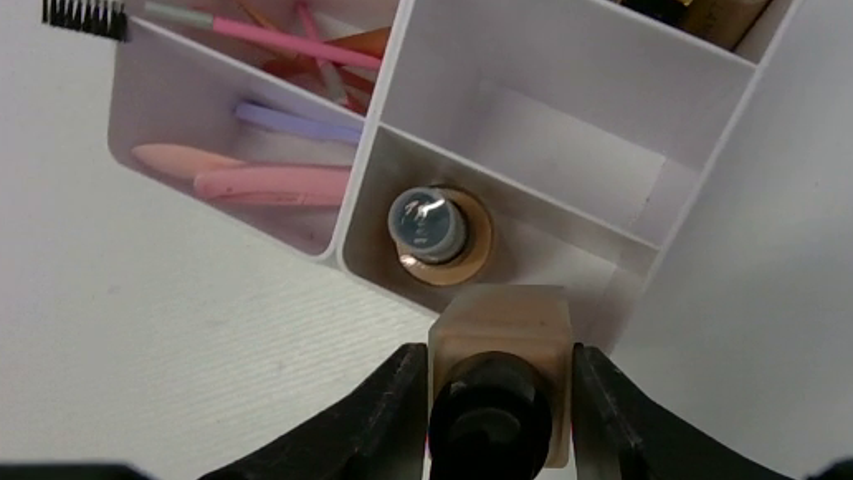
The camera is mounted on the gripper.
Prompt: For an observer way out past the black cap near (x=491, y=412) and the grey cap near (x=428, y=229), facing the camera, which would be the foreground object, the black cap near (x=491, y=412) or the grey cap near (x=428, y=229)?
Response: The grey cap.

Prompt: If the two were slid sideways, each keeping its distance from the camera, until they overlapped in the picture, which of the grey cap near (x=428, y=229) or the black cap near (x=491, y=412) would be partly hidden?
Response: The grey cap.

